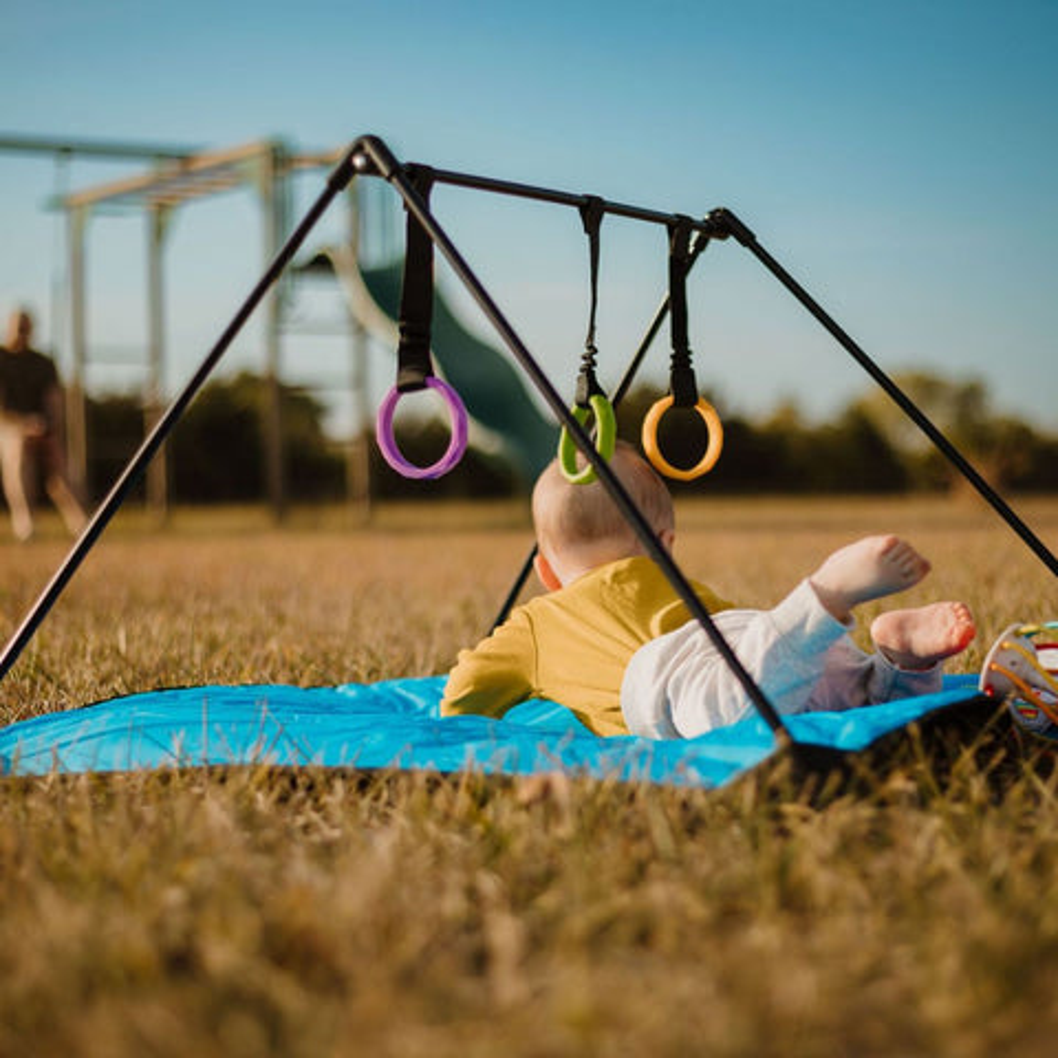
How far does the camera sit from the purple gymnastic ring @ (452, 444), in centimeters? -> 158.1 cm
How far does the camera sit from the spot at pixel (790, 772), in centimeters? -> 134.4 cm
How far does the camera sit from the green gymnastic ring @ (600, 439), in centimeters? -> 156.4 cm
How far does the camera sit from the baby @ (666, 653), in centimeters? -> 152.6 cm
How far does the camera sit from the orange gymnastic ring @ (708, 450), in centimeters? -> 165.9 cm
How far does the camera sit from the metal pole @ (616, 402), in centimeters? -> 180.8 cm
